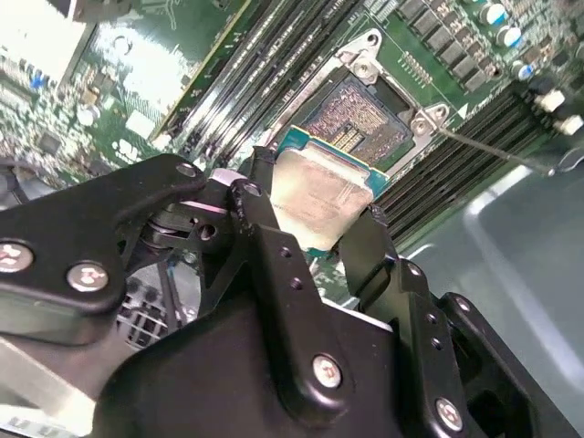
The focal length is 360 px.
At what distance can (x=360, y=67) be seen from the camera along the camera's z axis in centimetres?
18.0

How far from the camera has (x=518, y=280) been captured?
0.18 meters

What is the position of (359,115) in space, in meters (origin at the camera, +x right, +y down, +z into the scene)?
(0.037, -0.055, 0.194)

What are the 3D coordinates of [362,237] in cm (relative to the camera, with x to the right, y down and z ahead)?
(2.8, 0.8, 14.1)

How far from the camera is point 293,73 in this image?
18.5cm

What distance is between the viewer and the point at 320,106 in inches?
7.59

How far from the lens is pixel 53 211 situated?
6.8 centimetres

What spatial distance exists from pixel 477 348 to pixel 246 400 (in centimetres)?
7.2

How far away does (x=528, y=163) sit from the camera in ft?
0.70

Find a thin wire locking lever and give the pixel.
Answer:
(493, 151)

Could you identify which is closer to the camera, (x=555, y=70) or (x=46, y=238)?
(x=46, y=238)

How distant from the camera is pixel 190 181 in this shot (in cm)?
10.1

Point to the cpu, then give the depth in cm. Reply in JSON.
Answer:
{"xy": [321, 192], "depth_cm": 14.5}

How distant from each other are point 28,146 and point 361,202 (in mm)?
196

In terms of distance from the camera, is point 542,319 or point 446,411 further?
point 542,319

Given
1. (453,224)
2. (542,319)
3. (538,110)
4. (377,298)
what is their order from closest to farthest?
(377,298)
(542,319)
(538,110)
(453,224)

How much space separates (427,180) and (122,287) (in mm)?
198

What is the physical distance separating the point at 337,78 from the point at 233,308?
5.85 inches

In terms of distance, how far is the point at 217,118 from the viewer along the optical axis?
198 mm
